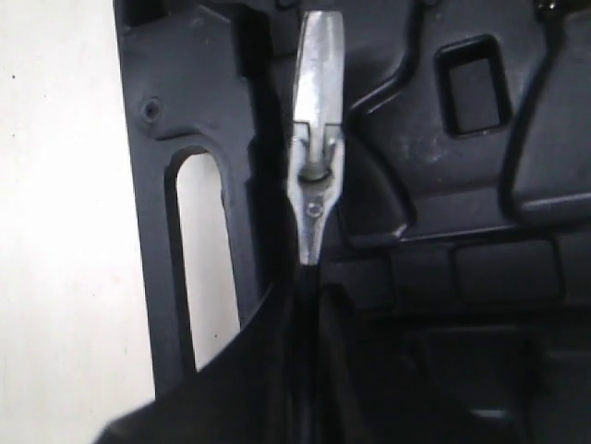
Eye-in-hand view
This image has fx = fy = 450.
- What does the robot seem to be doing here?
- It seems to be handling a slim metal-tipped tool over a molded case.
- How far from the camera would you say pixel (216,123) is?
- 15.6 cm
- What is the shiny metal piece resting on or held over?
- a black molded plastic case
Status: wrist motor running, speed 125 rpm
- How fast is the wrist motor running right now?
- 125 rpm
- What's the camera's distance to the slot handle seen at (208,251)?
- 18.7 cm
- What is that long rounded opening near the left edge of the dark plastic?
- It looks like a carrying handle cut-out.
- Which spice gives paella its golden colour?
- saffron
